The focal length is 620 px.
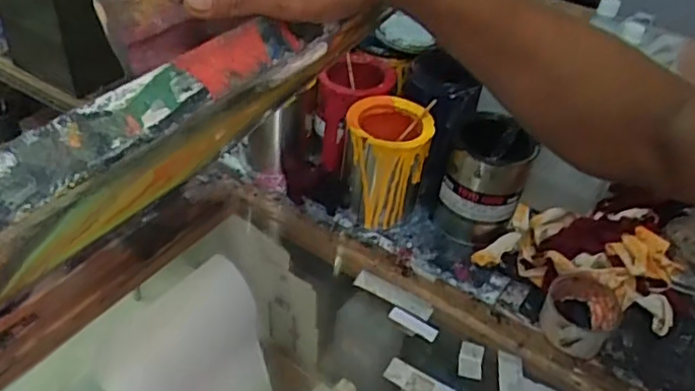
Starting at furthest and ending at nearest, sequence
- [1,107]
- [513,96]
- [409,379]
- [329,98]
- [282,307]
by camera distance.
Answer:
[1,107] > [282,307] > [329,98] > [409,379] > [513,96]

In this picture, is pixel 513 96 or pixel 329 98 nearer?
pixel 513 96

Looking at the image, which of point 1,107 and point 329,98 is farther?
point 1,107

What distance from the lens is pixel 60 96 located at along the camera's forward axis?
1.44 metres

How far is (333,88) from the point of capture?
81.3 cm

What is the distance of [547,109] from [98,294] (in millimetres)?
539

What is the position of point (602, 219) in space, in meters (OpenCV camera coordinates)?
(0.334, 0.032, 0.832)

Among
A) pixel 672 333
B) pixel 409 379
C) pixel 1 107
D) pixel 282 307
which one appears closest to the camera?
pixel 409 379

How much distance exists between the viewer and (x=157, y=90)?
28.7 cm

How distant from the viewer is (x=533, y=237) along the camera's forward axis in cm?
79.8

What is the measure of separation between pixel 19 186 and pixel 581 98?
0.34m

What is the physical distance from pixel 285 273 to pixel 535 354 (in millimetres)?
354

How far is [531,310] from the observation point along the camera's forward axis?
0.74m

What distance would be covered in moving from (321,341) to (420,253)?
0.24 metres

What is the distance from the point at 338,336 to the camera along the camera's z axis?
0.93m

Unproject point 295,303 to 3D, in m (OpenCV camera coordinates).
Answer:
(-0.078, 0.162, 0.921)

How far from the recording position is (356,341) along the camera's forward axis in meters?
0.94

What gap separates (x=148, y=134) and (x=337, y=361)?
28.93 inches

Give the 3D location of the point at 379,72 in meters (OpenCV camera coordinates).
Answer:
(0.047, -0.180, 0.917)

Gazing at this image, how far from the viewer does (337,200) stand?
2.827ft

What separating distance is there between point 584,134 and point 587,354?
36.9cm

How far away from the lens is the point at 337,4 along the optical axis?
0.35m

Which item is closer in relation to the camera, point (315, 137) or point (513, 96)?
point (513, 96)
